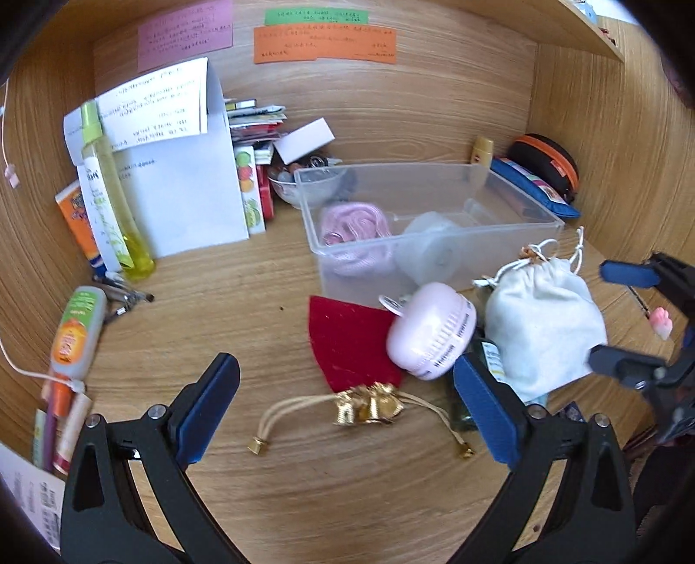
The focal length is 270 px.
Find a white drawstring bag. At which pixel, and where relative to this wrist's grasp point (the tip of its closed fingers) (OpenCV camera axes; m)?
(542, 321), offset (0.126, -0.009, 0.006)

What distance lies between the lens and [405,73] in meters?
0.32

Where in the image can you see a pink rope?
(354,221)

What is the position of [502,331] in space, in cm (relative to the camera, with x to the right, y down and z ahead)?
(10.6, 3.5, 15.9)

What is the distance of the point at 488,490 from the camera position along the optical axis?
0.360 feet

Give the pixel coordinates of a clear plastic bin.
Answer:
(516, 226)

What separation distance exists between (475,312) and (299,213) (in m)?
0.27

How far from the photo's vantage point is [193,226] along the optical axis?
0.27 m

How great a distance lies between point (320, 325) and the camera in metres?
0.17

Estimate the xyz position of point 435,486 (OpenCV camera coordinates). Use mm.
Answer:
(53, 123, 118)

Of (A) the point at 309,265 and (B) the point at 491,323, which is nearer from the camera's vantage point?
(B) the point at 491,323

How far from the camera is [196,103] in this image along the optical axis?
0.505 feet

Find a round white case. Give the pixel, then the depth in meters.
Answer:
(429, 256), 0.196 meters

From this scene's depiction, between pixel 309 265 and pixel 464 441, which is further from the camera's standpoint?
pixel 309 265

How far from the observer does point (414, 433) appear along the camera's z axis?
0.15 metres

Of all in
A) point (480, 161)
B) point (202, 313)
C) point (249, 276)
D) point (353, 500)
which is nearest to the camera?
point (353, 500)

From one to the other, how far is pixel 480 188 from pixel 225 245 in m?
0.35

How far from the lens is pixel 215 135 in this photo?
0.21 metres

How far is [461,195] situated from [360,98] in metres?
0.21

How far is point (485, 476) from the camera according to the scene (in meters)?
0.12

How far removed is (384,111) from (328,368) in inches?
15.13

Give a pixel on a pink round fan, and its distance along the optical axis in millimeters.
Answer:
(429, 332), 140 millimeters

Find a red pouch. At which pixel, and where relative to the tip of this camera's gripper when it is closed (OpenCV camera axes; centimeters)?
(347,339), offset (0.0, 0.2, 3.7)
